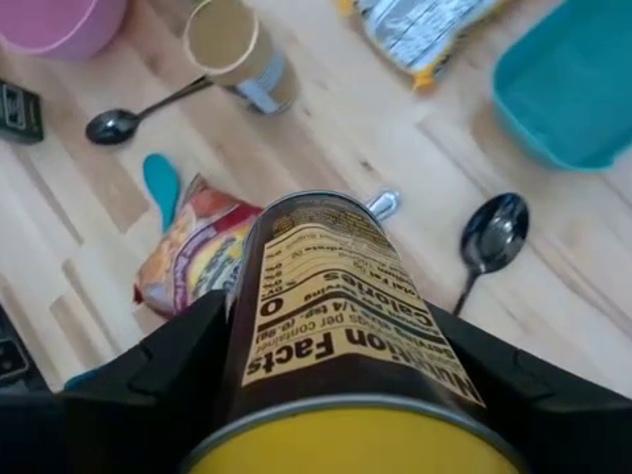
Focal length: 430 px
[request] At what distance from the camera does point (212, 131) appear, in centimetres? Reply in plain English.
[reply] Looking through the camera, point (212, 131) is about 41.8 centimetres away.
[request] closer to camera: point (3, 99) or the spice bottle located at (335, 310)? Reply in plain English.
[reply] Between point (3, 99) and the spice bottle located at (335, 310), the lens is nearest to the spice bottle located at (335, 310).
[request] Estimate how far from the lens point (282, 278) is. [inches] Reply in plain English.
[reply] From the lens, point (282, 278) is about 3.4 inches away.
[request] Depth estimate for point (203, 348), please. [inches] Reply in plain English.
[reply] The camera is separated from point (203, 348) by 3.0 inches.
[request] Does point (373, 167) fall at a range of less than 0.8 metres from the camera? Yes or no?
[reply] Yes
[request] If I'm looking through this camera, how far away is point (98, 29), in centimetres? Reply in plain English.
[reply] The estimated depth of point (98, 29) from the camera is 39.5 centimetres.
